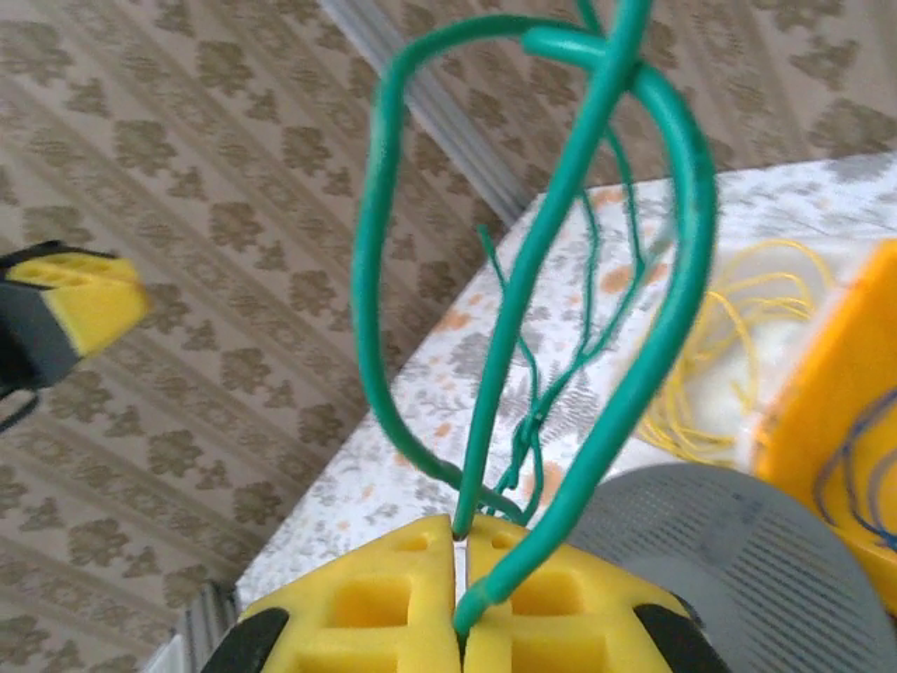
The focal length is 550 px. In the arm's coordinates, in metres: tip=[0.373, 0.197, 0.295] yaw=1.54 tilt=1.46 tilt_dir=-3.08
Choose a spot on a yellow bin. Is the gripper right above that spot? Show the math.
Yellow bin: pixel (845, 372)
Going straight down, the gripper lands: below the image
Offset right in the image ≈ 0.106 m
Offset up in the image ≈ 0.177 m
Image right, in the arm's axes = (cos(yaw), sin(yaw)) = (cos(1.54), sin(1.54)) = (0.031, 1.000)
Image up, in the arm's axes = (-sin(yaw), cos(yaw)) = (-1.000, 0.031)
Move = offset right · image right + offset up · image up = 0.106 · (0.031, 1.000) + 0.177 · (-1.000, 0.031) = (-0.174, 0.111) m
Goal = tip + move = (0.373, 0.197) + (-0.174, 0.111) = (0.199, 0.308) m
Distance to move = √((-0.174)² + 0.111²) = 0.206 m
Lined up (within 0.02 m)? 0.206 ≥ 0.02, so no
